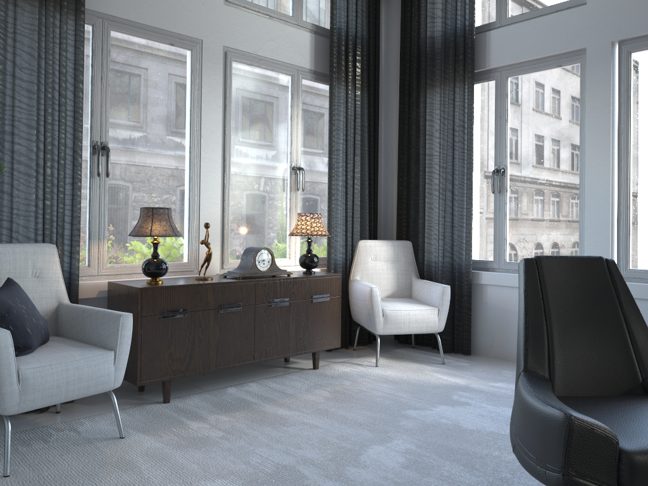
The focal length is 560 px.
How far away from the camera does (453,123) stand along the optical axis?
415cm

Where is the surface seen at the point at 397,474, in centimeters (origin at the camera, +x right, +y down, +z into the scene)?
(27, 94, 207)

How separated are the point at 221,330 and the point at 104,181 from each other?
1052 mm

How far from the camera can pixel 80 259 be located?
9.99 ft

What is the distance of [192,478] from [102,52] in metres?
2.27

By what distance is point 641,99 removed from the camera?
11.1 feet

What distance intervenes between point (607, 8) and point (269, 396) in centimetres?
309

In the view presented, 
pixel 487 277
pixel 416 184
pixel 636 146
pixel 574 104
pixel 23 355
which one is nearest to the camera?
pixel 23 355

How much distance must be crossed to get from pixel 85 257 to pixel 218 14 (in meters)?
1.74

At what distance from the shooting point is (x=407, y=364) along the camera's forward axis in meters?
3.76

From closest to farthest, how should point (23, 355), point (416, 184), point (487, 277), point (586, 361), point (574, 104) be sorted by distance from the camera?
point (586, 361) < point (23, 355) < point (574, 104) < point (487, 277) < point (416, 184)

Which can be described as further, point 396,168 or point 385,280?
point 396,168

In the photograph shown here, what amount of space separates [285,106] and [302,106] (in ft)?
0.52

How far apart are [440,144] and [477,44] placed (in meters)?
0.78

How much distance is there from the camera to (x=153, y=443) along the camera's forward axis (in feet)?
7.69

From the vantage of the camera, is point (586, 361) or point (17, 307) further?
point (17, 307)

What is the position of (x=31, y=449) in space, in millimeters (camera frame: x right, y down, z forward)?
(-1179, 923, 2260)

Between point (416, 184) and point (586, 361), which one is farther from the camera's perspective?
point (416, 184)

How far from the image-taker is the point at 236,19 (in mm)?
3714

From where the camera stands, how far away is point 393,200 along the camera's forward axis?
4.70 metres

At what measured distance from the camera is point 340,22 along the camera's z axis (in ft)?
13.7

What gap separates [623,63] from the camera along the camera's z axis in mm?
3435

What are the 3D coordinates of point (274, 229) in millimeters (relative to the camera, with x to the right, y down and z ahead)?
(-351, 63, 3959)
